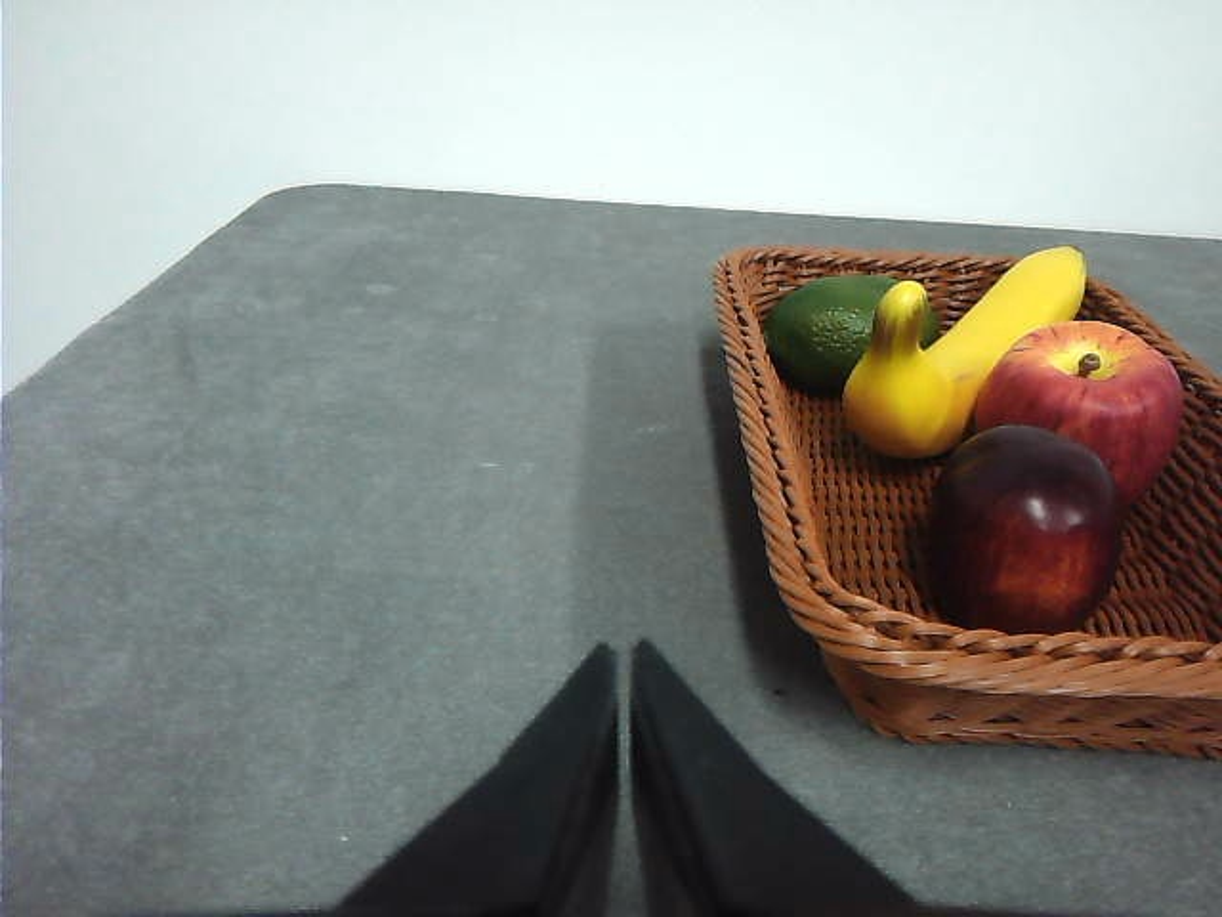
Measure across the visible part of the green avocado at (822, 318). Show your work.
Real span ≈ 5.6 cm
Edge pixels: (791, 383), (844, 275)
Span in pixels = √((844 − 791)² + (383 − 275)²) = 120 px
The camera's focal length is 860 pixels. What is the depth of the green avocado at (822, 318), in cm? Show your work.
Distance from the camera = focal length × real span ÷ span in pixels = 860 × 5.6 ÷ 120 = 40.1 cm
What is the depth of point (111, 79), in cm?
64.8
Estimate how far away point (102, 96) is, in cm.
65.3
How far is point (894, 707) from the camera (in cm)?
24.0
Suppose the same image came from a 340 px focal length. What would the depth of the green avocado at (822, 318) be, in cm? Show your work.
Distance from the camera = focal length × real span ÷ span in pixels = 340 × 5.6 ÷ 120 = 15.9 cm
